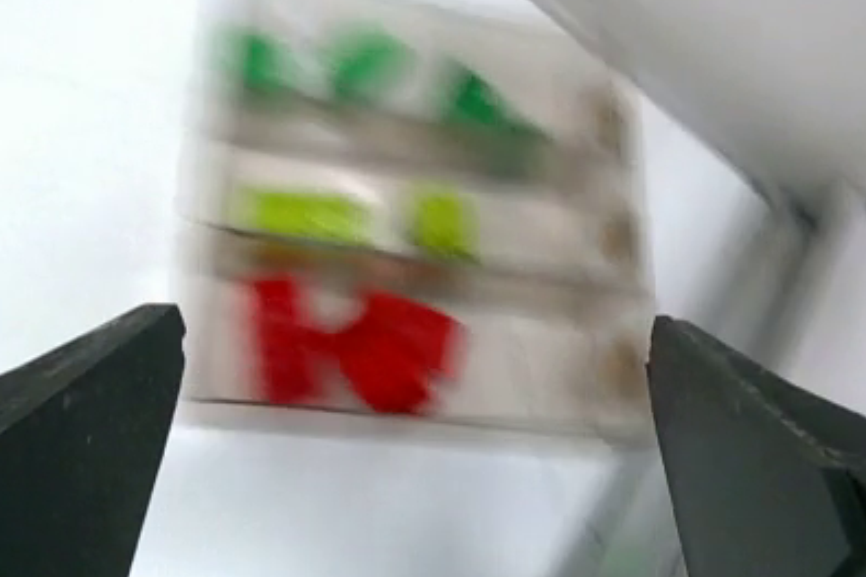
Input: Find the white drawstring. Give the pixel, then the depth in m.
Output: I don't see the white drawstring anywhere in the frame.
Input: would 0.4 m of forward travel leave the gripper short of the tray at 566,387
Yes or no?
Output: no
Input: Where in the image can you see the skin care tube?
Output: There isn't a skin care tube in this view.
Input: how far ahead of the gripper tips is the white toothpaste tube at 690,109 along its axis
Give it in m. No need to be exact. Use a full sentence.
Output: This image doesn't seem to have a white toothpaste tube in it.
